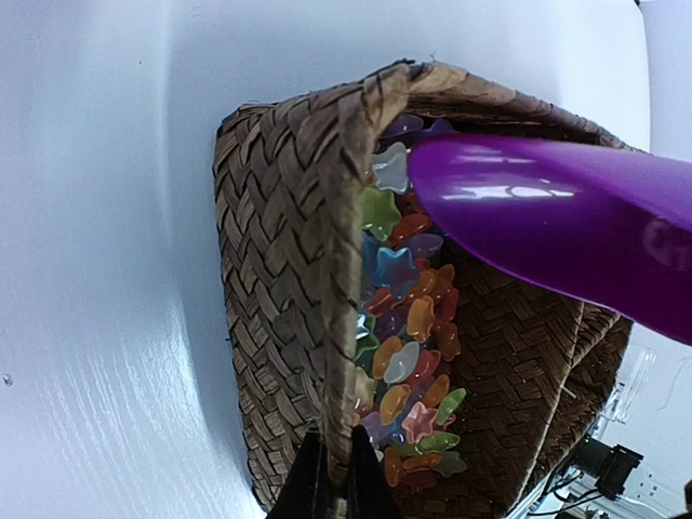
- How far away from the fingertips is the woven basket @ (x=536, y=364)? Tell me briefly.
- About 96 mm from the woven basket.
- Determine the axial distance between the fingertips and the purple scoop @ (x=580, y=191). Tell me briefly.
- Roughly 24 mm ahead of the tips.
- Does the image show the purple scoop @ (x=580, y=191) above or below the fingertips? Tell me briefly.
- The purple scoop @ (x=580, y=191) appears above the fingertips in the image.
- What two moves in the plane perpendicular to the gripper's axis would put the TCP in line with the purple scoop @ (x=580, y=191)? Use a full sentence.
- It's 68 mm right and 66 mm up in the gripper's frame.
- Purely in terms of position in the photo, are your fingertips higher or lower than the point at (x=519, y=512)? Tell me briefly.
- In the photo, the fingertips appear higher than the point at (x=519, y=512).
